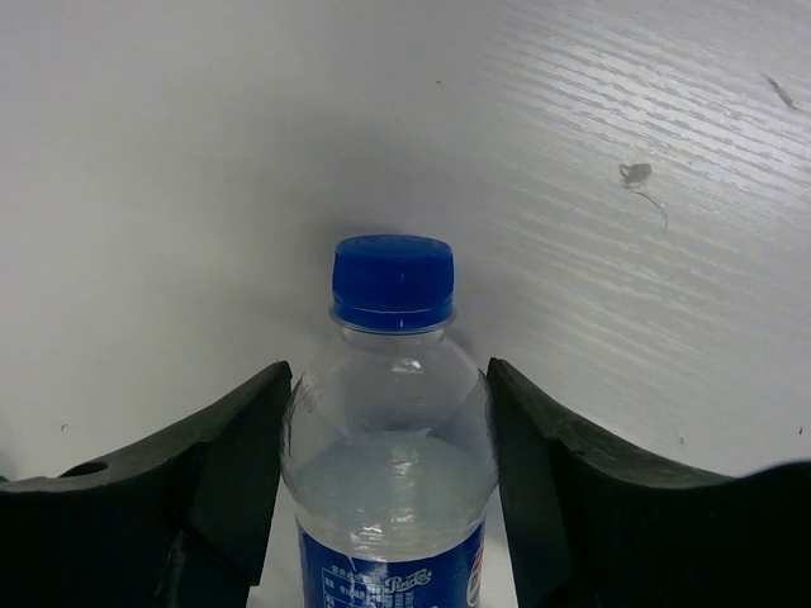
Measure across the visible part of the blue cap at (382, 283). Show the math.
Real size: about 3.2 cm
Edge pixels: (332, 283), (453, 283)
Apparent size = 453 - 332 = 121 px
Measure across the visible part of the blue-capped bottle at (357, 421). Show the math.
Real size: about 5.4 cm
Edge pixels: (285, 421), (488, 421)
Apparent size = 488 - 285 = 203 px
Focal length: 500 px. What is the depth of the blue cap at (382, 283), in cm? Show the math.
Distance = focal length * real size / apparent size = 500 * 3.2 / 121 = 13.2 cm
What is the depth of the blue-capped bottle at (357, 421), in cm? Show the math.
Distance = focal length * real size / apparent size = 500 * 5.4 / 203 = 13.3 cm
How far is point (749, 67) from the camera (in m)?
0.135
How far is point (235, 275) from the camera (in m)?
0.174
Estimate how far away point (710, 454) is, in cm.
16.7
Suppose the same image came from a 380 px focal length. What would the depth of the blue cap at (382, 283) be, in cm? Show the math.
Distance = focal length * real size / apparent size = 380 * 3.2 / 121 = 10.0 cm
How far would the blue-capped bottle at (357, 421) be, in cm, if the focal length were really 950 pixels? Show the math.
Distance = focal length * real size / apparent size = 950 * 5.4 / 203 = 25.3 cm
